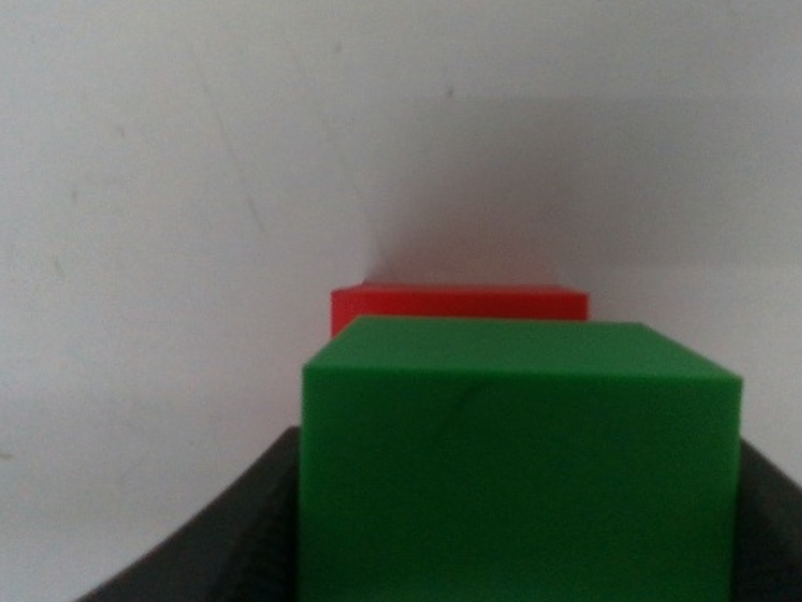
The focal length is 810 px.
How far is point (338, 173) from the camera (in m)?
0.201
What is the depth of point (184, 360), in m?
0.203
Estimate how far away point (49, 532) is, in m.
0.206
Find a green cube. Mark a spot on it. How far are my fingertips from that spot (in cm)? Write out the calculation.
Where the fingertips would meet: at (500, 497), depth ≈ 11.9 cm
Green cube: at (520, 442), depth ≈ 10.1 cm
Ahead = object depth − fingertip depth = 10.1 − 11.9 = -1.8 cm
Right of the fingertips ≈ 0.2 cm
Down from the fingertips ≈ -1.1 cm
Distance = √(ahead² + right² + down²) = √((-1.8)² + 0.2² + (-1.1)²) = 2.1 cm
